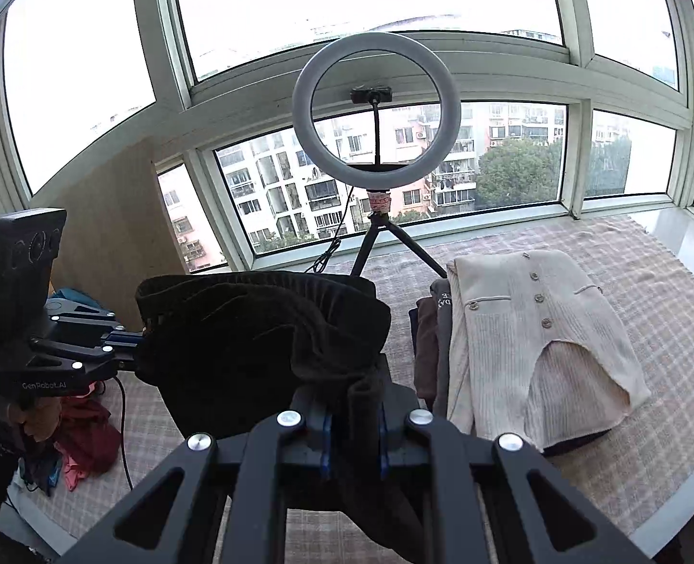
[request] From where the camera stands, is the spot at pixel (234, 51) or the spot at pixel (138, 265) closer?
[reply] spot at pixel (234, 51)
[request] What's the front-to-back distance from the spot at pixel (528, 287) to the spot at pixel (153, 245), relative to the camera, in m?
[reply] 0.241
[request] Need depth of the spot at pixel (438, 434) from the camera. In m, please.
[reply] 0.069
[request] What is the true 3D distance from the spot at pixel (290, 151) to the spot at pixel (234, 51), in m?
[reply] 0.256
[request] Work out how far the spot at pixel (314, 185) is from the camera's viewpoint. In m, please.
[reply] 0.621
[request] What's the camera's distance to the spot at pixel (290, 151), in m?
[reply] 0.567
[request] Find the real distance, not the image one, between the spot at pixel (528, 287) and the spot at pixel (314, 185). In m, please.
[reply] 0.488
